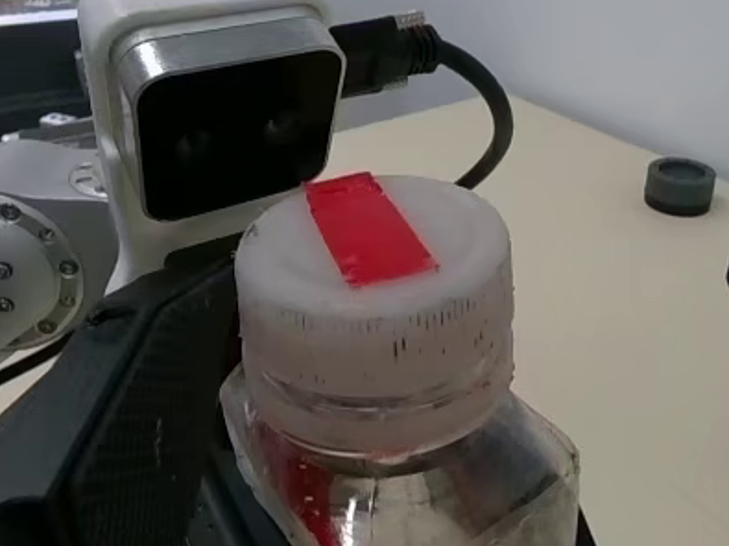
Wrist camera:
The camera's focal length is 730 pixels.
Q: I'm trying to figure out how much farther back the spot at (310, 111) is than the white cap at (371, 342). Any idea in cm? Tell me briefly.
A: Roughly 5.4 centimeters.
Q: I'm trying to figure out how much farther back the spot at (377, 218) is than the spot at (152, 530). Any idea in cm? Tell me briefly.
A: Roughly 2.6 centimeters.
Q: I'm trying to figure out how much farther back the spot at (484, 231) is than the spot at (78, 458). Any idea in cm? Tell me briefly.
A: Roughly 3.2 centimeters.
Q: Report the depth value at the spot at (334, 211). Use cm. Tell me briefly.
A: Looks like 10.2 centimeters.
Q: Looking at this photo, what's the depth of the spot at (133, 358) in cm? Tell me briefly.
A: Estimated at 7.2 centimeters.
Q: Taking depth into account, what's the distance between the white cap at (371, 342) and the spot at (334, 211) in cm? Tell me briefly.
A: Looks like 2.5 centimeters.
